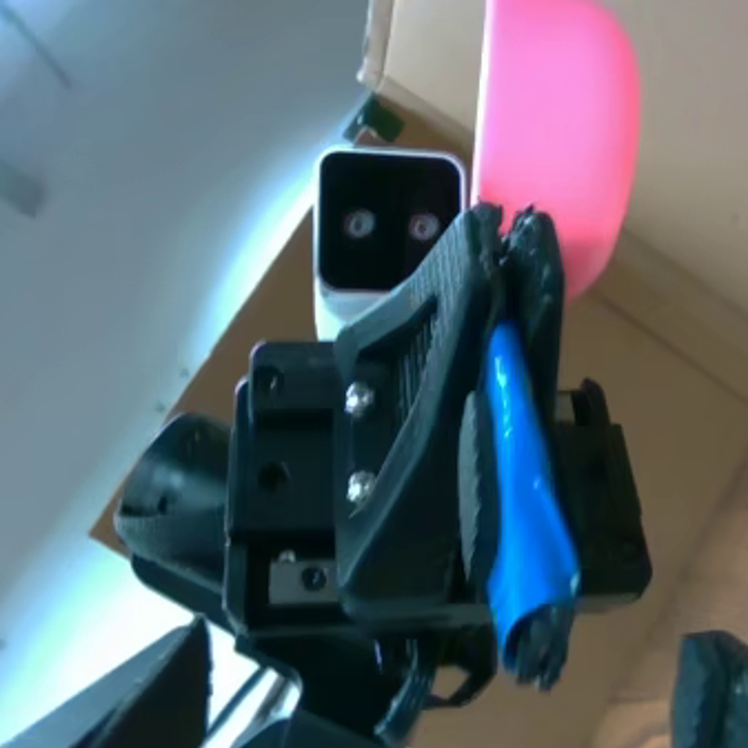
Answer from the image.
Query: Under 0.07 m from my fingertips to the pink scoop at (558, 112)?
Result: no
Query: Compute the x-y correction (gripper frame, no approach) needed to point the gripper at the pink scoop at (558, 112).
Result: right 0.020 m, up 0.064 m
